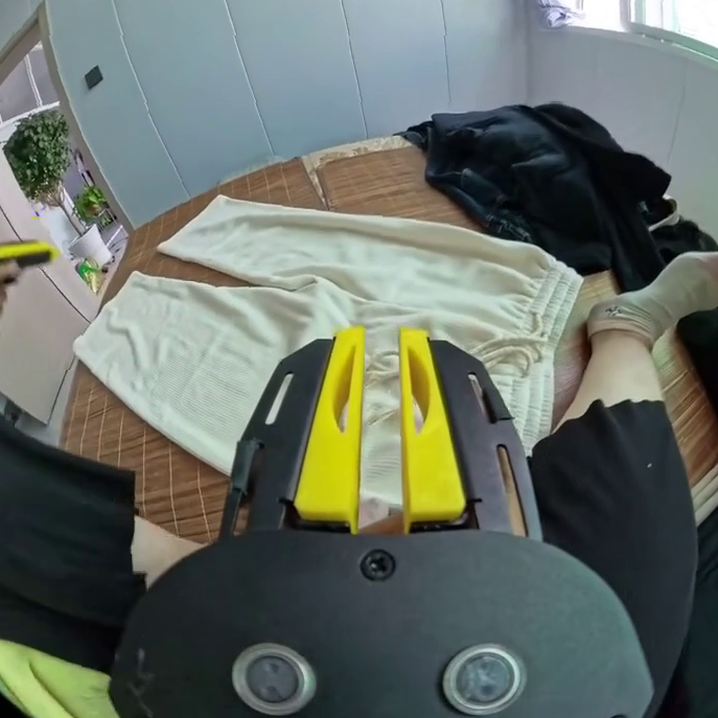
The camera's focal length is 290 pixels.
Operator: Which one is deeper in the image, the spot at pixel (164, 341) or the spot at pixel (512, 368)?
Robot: The spot at pixel (164, 341) is deeper.
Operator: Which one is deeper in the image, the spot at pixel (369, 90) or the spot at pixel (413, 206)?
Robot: The spot at pixel (369, 90) is deeper.
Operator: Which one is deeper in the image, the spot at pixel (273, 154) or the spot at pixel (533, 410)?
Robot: The spot at pixel (273, 154) is deeper.
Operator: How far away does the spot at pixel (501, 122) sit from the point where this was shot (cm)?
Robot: About 51.9 cm from the camera.
